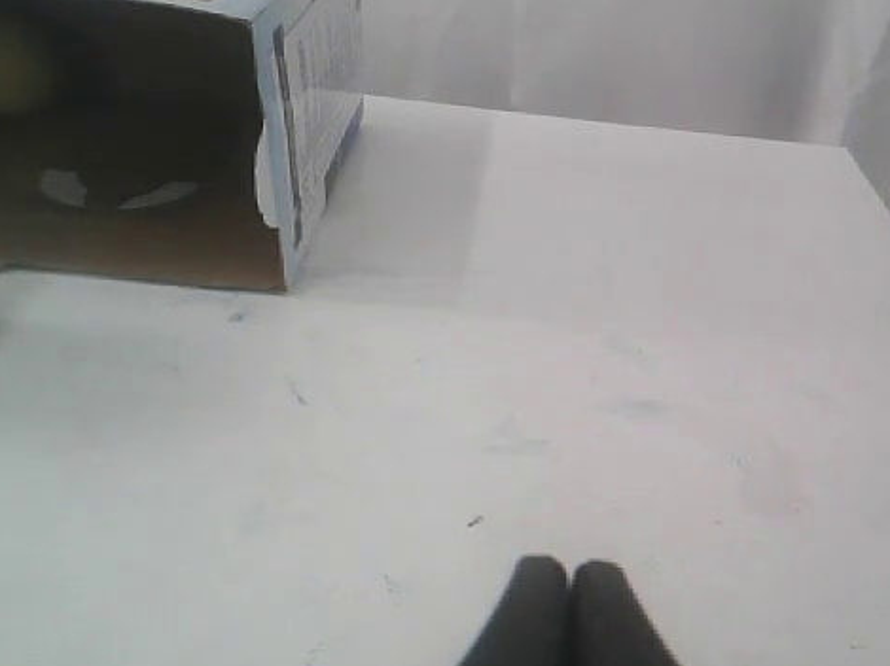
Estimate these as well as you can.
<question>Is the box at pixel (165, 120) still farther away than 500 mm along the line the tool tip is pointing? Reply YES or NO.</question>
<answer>NO</answer>
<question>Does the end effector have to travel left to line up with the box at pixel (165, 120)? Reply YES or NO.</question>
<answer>YES</answer>
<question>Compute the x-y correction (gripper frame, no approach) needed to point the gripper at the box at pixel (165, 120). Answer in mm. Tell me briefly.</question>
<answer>You'd move 173 mm left and 36 mm up.</answer>
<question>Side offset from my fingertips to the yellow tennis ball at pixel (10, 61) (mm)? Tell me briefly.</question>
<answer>Just about 229 mm left.</answer>
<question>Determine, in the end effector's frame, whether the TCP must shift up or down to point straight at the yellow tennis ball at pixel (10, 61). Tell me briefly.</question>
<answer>Shift up.</answer>
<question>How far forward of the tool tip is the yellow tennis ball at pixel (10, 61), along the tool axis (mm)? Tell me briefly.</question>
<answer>Roughly 317 mm.</answer>
